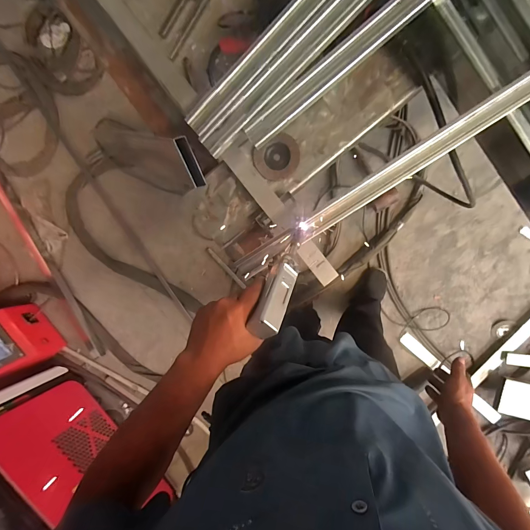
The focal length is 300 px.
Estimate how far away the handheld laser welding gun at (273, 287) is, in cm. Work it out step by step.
Opposite edges: (296, 245), (257, 337)
Physical span ≈ 14.9 cm
Apparent span = sqrt((296 - 257)^2 + (337 - 245)^2) = 100 px
Depth = focal length * physical span / apparent span = 300 * 14.9 / 100 = 44.7 cm
